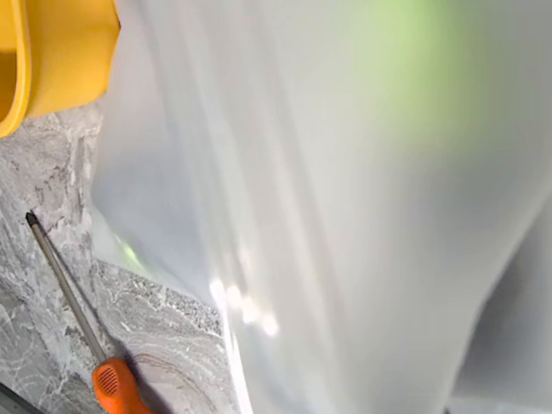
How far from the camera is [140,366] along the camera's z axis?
0.477 m

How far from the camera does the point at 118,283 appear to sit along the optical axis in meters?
0.476

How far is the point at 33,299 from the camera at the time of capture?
586 millimetres

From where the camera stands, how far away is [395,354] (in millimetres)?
165

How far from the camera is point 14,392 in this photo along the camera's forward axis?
656 millimetres

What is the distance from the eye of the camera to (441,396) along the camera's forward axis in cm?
9.2

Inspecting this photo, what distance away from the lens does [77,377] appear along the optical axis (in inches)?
21.83
